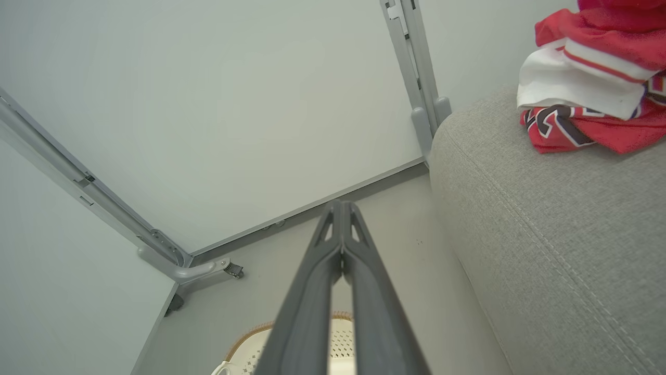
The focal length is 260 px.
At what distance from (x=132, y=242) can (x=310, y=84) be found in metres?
0.72

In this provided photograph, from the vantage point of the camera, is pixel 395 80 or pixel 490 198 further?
pixel 395 80

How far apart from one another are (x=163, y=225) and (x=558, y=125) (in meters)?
1.06

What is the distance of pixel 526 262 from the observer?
0.22m

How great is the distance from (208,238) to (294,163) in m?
0.45

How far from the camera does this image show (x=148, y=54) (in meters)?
0.60

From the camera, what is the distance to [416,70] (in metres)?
0.67

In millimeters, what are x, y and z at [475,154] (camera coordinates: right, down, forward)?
(183, -41, 324)

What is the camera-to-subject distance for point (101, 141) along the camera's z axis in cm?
70.8

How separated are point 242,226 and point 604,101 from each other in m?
0.92

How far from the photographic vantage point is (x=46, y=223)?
58.2 centimetres

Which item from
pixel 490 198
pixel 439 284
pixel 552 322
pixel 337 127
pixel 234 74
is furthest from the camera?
pixel 337 127

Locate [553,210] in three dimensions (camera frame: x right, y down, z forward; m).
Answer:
(0.193, 0.021, 0.216)

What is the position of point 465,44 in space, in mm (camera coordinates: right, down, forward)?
(332, -356, 625)

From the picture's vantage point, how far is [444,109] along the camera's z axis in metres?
0.70

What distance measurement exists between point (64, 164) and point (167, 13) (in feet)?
1.73

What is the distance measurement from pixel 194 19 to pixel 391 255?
0.74 meters

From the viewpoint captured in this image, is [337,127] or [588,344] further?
[337,127]

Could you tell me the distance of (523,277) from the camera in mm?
223

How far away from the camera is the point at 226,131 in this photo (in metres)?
0.72

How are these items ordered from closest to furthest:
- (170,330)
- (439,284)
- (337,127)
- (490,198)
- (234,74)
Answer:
1. (490,198)
2. (439,284)
3. (234,74)
4. (337,127)
5. (170,330)

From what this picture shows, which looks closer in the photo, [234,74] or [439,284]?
[439,284]

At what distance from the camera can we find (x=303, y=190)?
2.755 feet
